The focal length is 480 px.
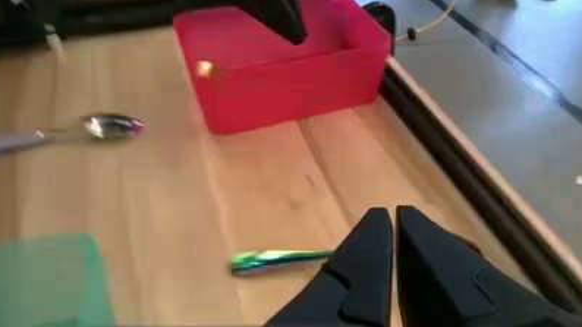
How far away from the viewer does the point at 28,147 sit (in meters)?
0.434

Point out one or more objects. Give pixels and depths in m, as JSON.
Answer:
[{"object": "green-handled spoon", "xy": [282, 261], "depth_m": 0.331}, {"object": "black rail", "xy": [484, 195], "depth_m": 0.349}]

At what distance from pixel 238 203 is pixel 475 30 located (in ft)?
7.746

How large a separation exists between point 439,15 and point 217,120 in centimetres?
237.8

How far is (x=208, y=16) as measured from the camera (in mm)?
477

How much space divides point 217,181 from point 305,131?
95 mm

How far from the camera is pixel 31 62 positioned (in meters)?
0.541

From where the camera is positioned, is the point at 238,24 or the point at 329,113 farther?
the point at 238,24

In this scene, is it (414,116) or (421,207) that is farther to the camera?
(414,116)

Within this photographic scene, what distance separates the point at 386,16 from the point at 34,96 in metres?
0.389

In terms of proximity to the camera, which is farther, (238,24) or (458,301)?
(238,24)

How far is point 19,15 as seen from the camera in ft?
1.828

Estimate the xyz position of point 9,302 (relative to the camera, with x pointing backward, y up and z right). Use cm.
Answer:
(-29.2, -7.9, -15.9)

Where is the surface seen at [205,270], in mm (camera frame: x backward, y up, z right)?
(-331, -72, -56)

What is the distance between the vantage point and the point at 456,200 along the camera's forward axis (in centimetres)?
36.7

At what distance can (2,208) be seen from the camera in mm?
381

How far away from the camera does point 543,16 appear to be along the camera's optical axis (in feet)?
8.121

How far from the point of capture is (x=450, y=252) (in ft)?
0.254
